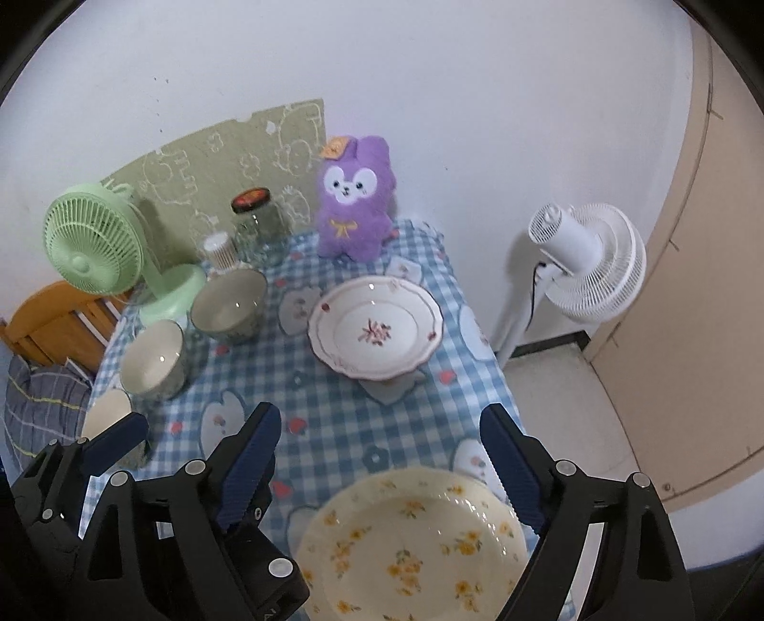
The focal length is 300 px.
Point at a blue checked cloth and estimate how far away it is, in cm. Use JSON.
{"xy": [346, 430], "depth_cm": 32.1}
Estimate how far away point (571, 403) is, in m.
1.030
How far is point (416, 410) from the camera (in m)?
0.331
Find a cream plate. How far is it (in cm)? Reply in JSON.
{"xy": [409, 544], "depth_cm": 22.1}
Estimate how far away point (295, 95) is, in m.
0.361
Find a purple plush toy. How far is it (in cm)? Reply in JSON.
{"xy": [356, 182], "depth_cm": 42.9}
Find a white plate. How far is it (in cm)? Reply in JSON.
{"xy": [372, 328], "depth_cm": 40.7}
